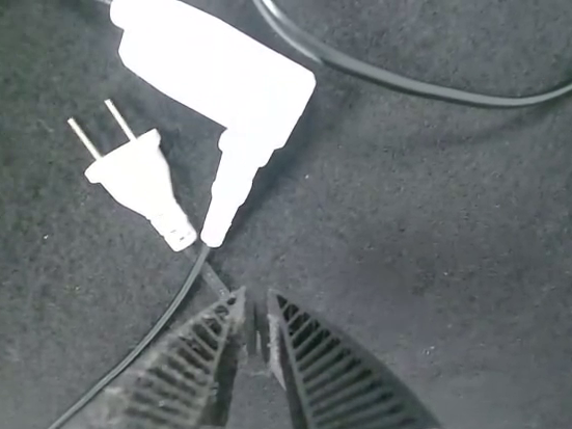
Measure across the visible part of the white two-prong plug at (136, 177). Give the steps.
Actual span ≈ 2.2 cm
Edge pixels: (106, 189), (168, 166)
Apparent span = √((168 − 106)² + (189 − 166)²) = 66 px
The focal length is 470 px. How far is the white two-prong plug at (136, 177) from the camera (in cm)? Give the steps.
Depth = focal length × actual span ÷ apparent span = 470 × 2.2 ÷ 66 = 15.7 cm
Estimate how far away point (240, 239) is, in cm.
16.5
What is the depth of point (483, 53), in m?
0.148
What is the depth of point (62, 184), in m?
0.156
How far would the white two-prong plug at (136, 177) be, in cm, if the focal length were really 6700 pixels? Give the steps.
Depth = focal length × actual span ÷ apparent span = 6700 × 2.2 ÷ 66 = 223.3 cm
